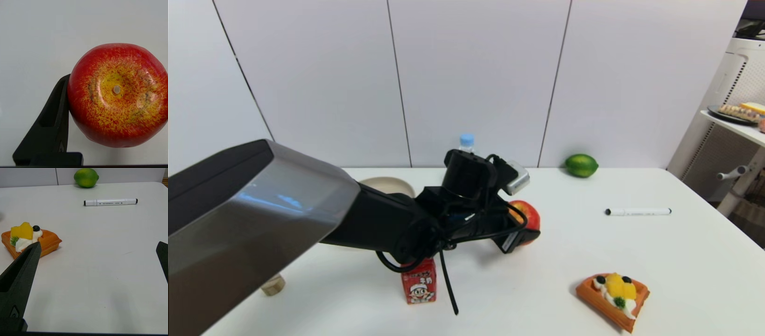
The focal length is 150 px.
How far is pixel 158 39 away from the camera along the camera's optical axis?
0.207 metres

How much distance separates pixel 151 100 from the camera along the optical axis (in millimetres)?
78

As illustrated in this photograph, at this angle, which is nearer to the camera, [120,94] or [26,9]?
[120,94]

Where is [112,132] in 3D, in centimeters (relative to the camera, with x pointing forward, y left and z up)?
(7.8, -1.5, -2.6)

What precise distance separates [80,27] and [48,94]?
0.382ft

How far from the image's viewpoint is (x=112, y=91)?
0.276 feet

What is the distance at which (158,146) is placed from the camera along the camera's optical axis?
0.155 metres

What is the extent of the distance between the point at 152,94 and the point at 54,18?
22.7cm

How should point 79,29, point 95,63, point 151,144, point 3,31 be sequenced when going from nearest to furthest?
1. point 95,63
2. point 151,144
3. point 79,29
4. point 3,31

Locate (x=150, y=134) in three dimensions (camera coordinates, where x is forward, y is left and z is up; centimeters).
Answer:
(7.9, -3.7, -2.8)

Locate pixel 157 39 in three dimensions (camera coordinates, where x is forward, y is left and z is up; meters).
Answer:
(0.207, -0.108, 0.066)

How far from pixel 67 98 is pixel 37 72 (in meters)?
0.138

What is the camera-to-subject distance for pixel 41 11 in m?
0.266

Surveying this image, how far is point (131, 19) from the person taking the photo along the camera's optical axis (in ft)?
0.752

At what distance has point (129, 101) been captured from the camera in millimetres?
80

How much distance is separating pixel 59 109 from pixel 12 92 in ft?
0.499

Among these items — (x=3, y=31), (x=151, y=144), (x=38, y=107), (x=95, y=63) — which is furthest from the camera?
(x=3, y=31)

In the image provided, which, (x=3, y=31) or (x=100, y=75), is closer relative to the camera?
(x=100, y=75)

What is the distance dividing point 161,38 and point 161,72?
15.2cm

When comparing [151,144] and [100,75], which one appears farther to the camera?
[151,144]

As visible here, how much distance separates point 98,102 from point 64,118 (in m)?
0.021

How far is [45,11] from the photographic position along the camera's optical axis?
0.264 metres

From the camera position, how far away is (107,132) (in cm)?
7.9
